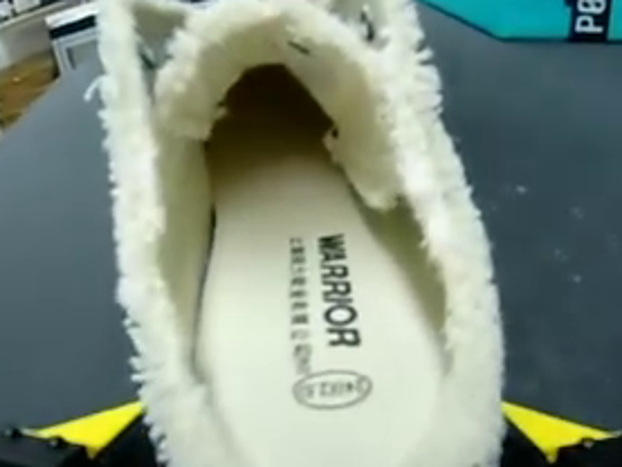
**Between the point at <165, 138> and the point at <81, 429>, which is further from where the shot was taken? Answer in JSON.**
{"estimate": "point at <165, 138>"}

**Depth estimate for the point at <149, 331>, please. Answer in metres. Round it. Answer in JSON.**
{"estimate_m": 0.09}

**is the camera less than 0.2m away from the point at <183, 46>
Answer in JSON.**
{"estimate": true}

